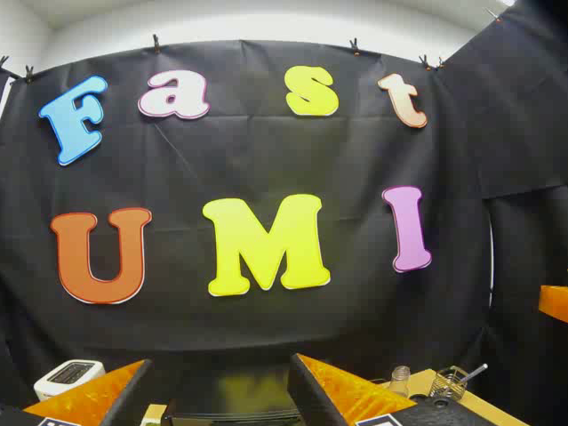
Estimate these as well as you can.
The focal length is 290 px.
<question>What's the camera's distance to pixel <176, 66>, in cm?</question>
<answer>81.1</answer>
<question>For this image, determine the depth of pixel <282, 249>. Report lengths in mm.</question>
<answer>759</answer>
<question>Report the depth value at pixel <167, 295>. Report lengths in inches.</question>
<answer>25.9</answer>
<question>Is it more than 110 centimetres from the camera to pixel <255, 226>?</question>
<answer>no</answer>
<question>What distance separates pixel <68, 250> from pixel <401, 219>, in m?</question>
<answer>0.983</answer>
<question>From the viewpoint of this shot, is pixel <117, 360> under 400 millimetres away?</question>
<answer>no</answer>
